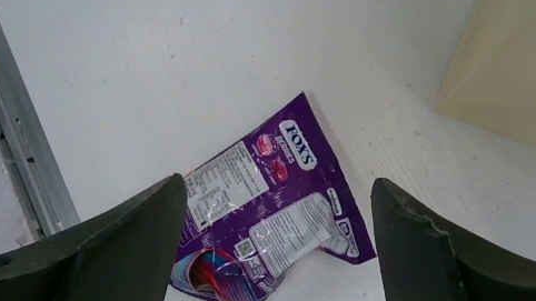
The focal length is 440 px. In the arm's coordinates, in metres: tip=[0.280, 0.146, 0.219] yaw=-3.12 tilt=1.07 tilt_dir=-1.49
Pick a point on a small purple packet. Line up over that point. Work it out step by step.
Small purple packet: pixel (271, 200)
Spot straight below the gripper: (311, 204)
Error right in the image: about -0.028 m
Error up in the image: about 0.003 m
Image right, in the arm's axes = (cos(yaw), sin(yaw)) = (cos(-3.12), sin(-3.12)) = (-1.000, -0.022)
Image up, in the arm's axes = (-sin(yaw), cos(yaw)) = (0.022, -1.000)
Move = error right * image right + error up * image up = -0.028 * (-1.000, -0.022) + 0.003 * (0.022, -1.000) = (0.028, -0.002) m
Goal = tip + move = (0.280, 0.146) + (0.028, -0.002) = (0.308, 0.144) m
Length of the move = sqrt(0.028^2 + (-0.002)^2) = 0.028 m
Lined up before moving (within 0.02 m)? 0.028 >= 0.02, so no
